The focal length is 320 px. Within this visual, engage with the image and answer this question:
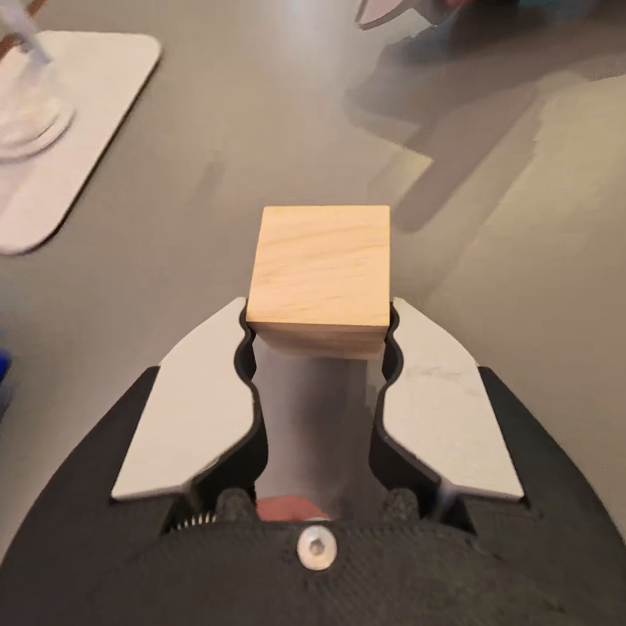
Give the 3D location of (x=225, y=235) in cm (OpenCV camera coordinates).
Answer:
(-5.8, -5.1, 21.8)

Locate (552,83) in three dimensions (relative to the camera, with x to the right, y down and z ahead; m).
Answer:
(0.165, -0.156, 0.221)

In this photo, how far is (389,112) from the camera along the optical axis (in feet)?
0.771

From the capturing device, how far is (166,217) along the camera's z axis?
232 mm

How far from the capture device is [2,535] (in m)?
0.170

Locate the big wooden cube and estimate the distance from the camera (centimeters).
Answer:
[320,263], 11.8 centimeters

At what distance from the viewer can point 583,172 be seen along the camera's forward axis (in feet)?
0.635

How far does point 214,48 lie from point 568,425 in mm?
382

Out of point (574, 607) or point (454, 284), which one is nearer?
point (574, 607)

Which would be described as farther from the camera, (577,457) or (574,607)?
(577,457)

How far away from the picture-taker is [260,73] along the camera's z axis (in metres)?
0.271

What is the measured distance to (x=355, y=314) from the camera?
0.109 m

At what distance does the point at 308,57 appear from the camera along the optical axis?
26.9 cm

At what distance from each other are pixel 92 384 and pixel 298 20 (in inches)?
13.08

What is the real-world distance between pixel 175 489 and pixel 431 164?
22.7 cm

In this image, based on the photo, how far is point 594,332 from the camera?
16.0cm

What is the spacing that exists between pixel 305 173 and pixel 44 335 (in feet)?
0.672

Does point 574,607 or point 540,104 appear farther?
point 540,104
